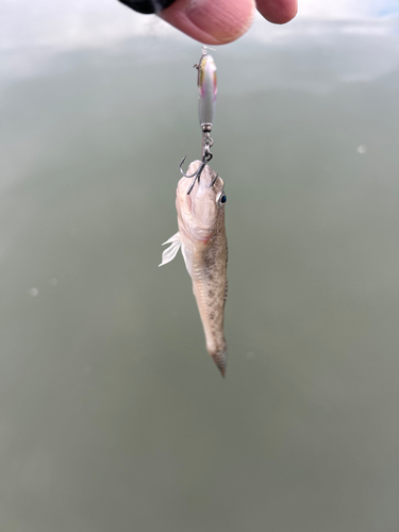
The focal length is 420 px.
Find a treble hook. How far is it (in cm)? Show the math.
Pixel: (197, 171)
Opposite edges: (187, 195), (209, 152)
Size in the image = sqrt((209 - 187)^2 + (195 - 152)^2) = 48 px
Physical size ≈ 2.0 cm
Distance = focal length * physical size / size in the image = 420 * 2.0 / 48 = 17.5 cm
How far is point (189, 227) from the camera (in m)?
0.229
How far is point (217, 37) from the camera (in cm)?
14.4
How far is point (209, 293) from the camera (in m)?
0.252
